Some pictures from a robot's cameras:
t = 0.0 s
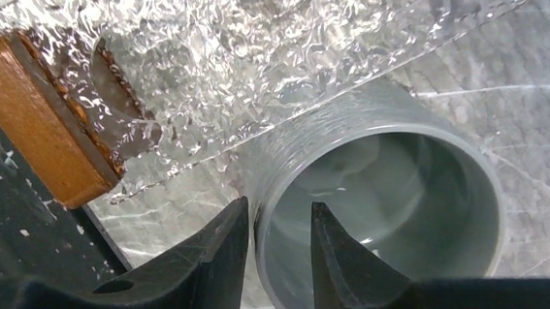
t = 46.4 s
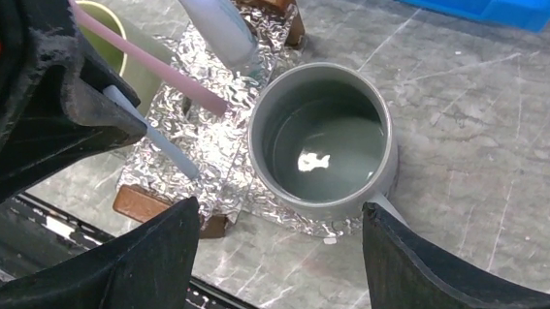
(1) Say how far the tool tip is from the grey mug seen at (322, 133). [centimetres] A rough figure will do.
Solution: 20 cm
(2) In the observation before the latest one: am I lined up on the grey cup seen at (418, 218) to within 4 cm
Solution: nope
